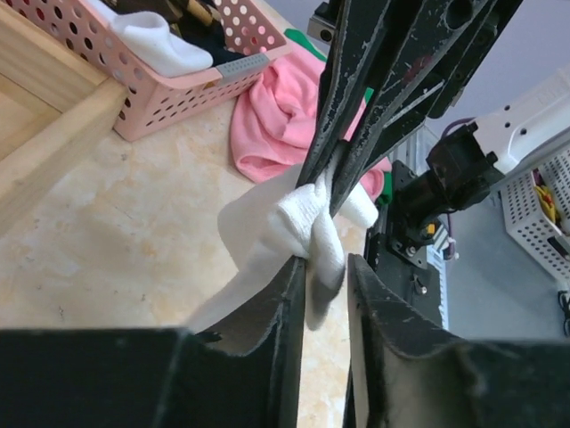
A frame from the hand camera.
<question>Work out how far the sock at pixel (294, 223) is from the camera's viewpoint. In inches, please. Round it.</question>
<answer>~5in</answer>
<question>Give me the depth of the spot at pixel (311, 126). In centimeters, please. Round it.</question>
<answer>~44cm</answer>
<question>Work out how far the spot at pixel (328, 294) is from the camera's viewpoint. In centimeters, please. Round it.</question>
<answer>~13cm</answer>
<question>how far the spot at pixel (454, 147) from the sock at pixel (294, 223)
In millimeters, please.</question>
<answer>~401mm</answer>
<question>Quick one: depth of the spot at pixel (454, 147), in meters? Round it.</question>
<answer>~0.46m</answer>
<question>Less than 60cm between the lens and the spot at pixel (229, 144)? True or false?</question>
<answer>True</answer>
